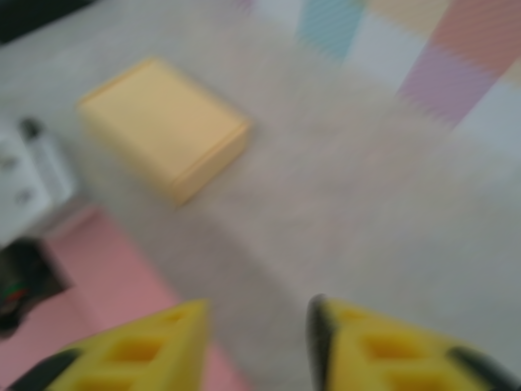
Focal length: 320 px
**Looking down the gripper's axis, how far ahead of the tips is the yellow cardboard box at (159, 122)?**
258 mm.

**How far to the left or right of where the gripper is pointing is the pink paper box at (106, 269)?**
Left: 87 mm.

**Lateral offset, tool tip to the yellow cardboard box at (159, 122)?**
Left: 102 mm.

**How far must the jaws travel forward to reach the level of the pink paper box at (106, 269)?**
75 mm.

